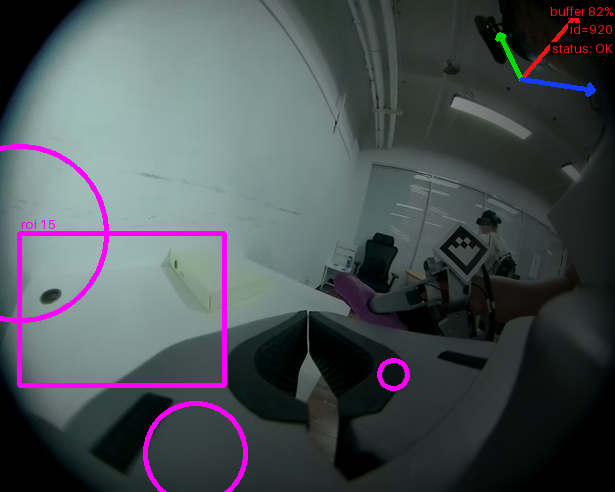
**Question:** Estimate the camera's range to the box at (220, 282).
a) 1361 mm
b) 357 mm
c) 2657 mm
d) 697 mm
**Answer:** b)

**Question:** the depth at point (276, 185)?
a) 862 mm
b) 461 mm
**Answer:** a)

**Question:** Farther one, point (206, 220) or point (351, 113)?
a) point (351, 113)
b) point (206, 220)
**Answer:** a)

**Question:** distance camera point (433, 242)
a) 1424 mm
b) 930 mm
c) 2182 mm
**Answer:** c)

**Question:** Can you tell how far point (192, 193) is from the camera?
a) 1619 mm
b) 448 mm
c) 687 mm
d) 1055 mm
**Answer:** b)

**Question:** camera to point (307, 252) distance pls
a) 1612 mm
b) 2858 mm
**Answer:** a)

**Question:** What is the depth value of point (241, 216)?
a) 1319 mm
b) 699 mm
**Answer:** b)

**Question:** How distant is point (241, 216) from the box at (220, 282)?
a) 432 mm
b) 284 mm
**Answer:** a)

